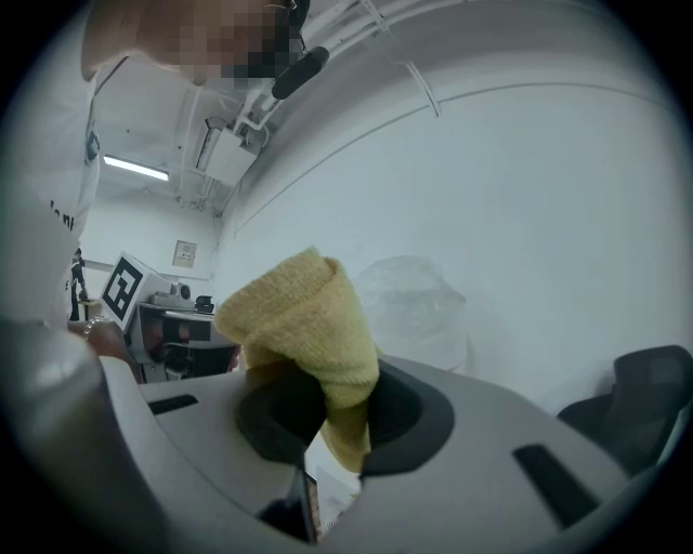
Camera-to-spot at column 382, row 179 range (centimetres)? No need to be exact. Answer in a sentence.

Measured from the camera, the spot at column 382, row 179 is 60 cm away.

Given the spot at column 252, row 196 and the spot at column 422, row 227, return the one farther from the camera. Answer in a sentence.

When the spot at column 252, row 196 and the spot at column 422, row 227 are compared by camera distance, the farther is the spot at column 252, row 196.

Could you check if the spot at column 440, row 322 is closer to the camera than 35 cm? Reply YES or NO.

YES

